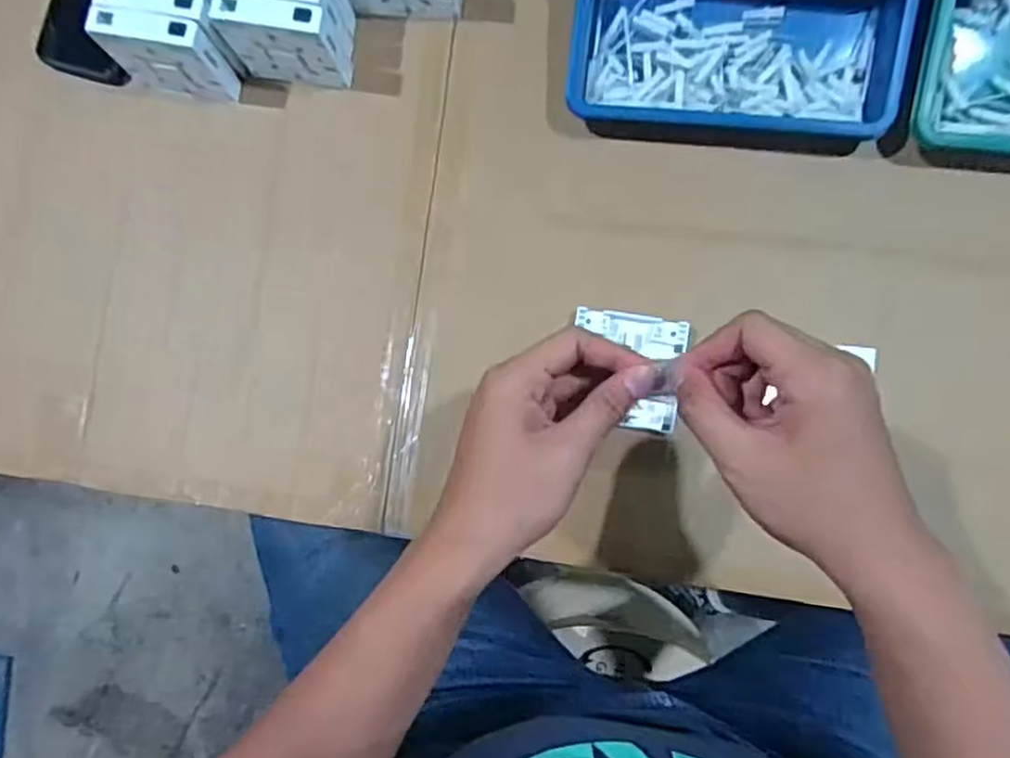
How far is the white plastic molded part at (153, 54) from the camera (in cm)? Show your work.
Edge pixels: (88, 35), (231, 65)
Physical span ≈ 11.6 cm
Apparent span = sqrt((231 - 88)^2 + (65 - 35)^2) = 146 px
Focal length ≈ 730 px
Depth = focal length * physical span / apparent span = 730 * 11.6 / 146 = 58.0 cm
